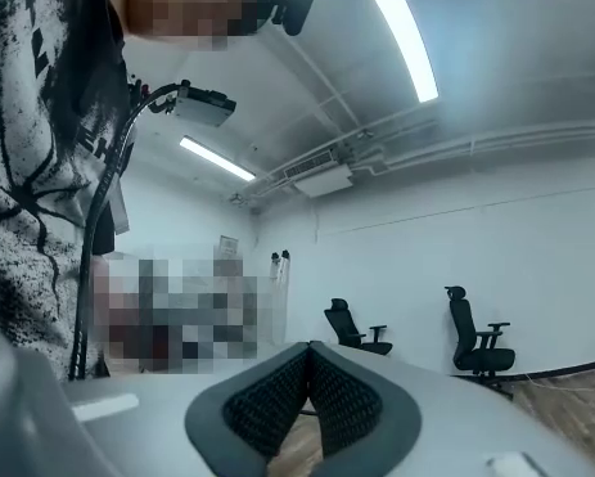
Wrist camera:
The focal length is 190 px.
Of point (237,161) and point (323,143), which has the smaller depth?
point (323,143)
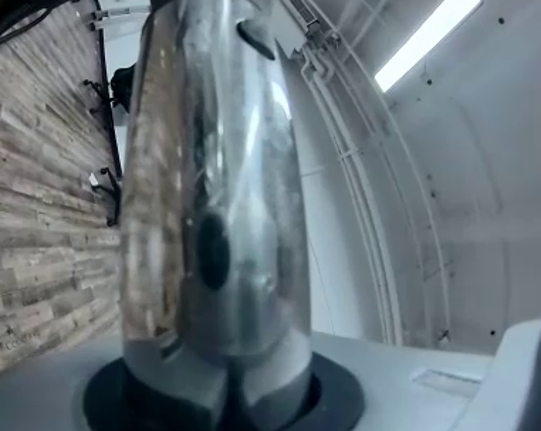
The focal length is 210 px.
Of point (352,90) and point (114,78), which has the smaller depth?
point (114,78)
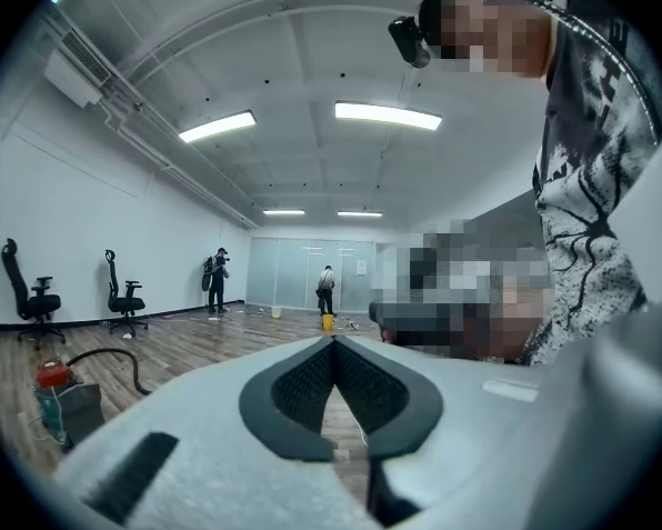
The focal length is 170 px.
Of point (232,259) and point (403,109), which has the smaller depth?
point (403,109)
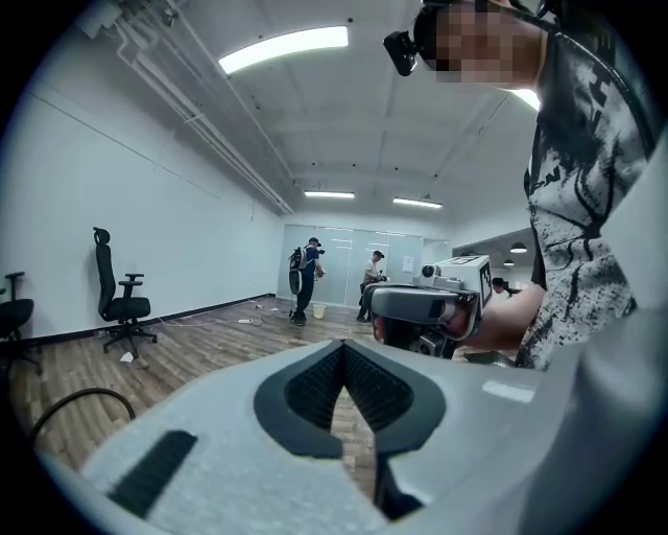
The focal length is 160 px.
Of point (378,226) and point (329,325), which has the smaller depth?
point (329,325)
